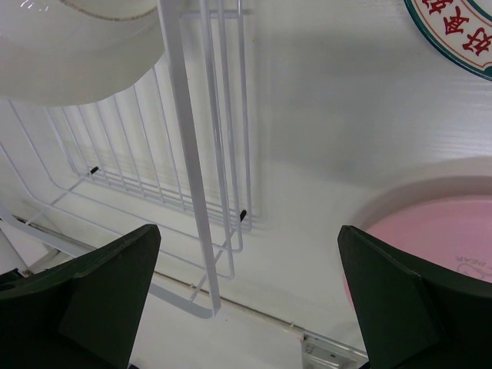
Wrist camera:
**On which side should I place a label so it sits over the white plate @ (65, 57), left or right?
[A] right
[B] left**
[B]

**Which side of the photo is the pink plate @ (447, 232) not on, right or left?
[A] left
[B] right**
[A]

